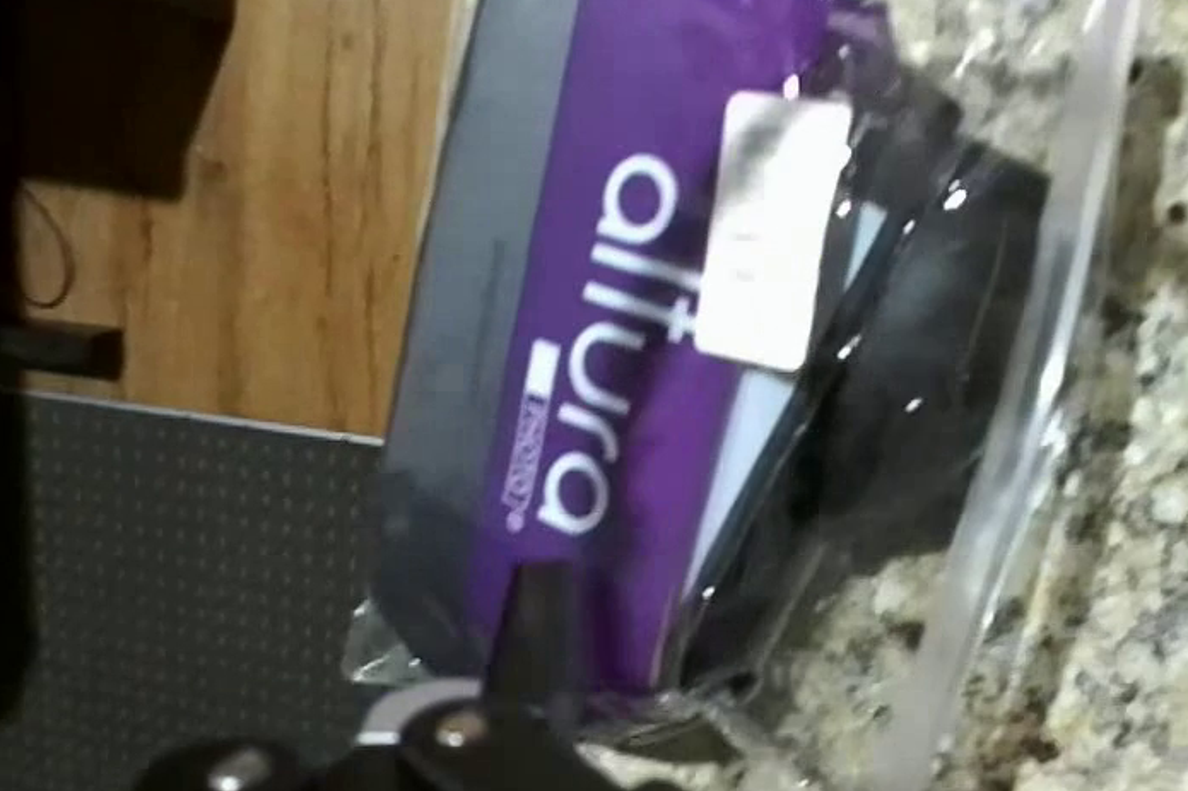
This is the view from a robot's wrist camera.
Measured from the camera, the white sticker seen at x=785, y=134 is 0.24 metres away.
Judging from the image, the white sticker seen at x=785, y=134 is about 0.05 metres long.
